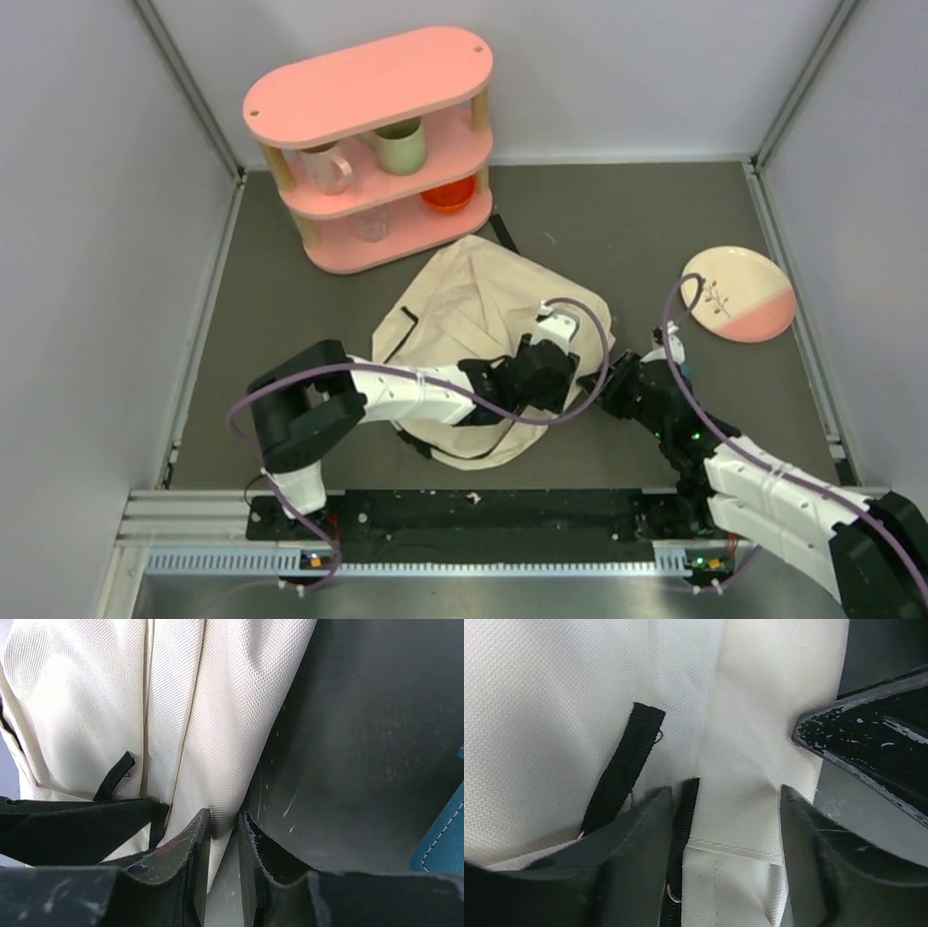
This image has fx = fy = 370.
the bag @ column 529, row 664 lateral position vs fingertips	left by 5.4 cm
